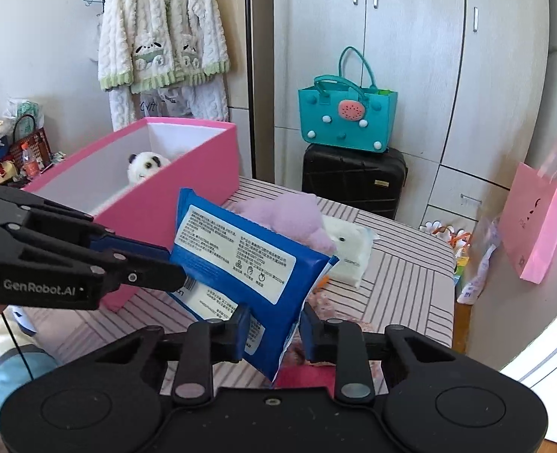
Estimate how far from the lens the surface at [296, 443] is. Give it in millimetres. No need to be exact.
It's 40 millimeters away.

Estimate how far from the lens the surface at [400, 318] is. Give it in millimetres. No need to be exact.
It's 263 millimeters away.

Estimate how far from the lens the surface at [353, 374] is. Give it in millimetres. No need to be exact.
It's 61 millimeters away.

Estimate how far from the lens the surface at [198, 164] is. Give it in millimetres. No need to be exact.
It's 330 millimeters away.

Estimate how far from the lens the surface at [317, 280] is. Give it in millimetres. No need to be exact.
It's 132 millimeters away.

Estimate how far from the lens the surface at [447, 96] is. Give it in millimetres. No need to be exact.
It's 774 millimeters away.

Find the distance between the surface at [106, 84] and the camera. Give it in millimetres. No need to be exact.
Around 770 millimeters.

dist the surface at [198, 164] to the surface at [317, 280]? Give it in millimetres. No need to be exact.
Looks like 251 millimeters.

